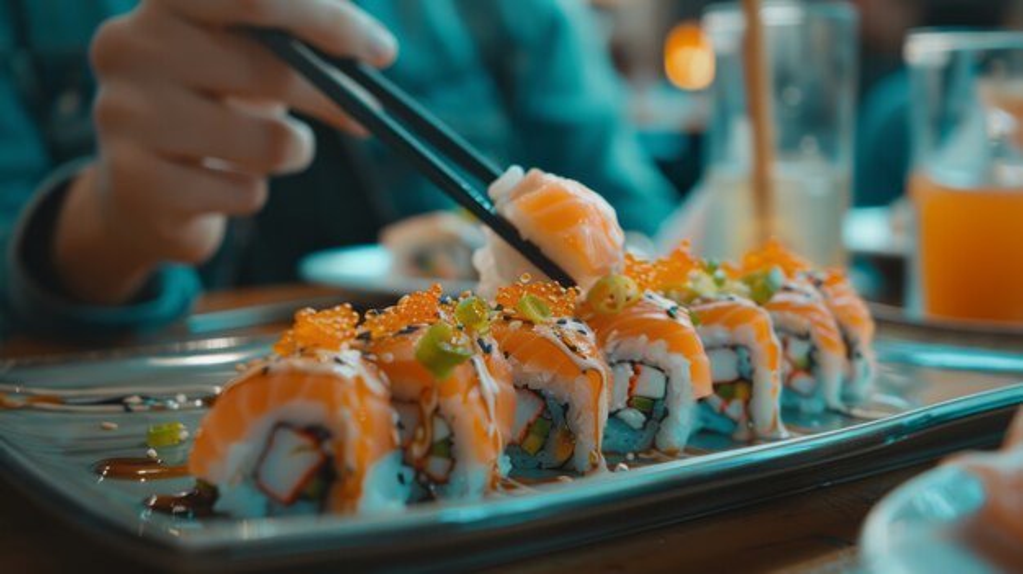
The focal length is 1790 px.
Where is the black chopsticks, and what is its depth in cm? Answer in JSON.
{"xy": [407, 139], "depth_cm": 55.7}
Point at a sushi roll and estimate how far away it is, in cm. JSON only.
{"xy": [304, 430], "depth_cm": 44.2}
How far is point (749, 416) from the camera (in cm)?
53.9
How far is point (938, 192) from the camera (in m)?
0.817
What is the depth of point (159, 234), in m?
0.781
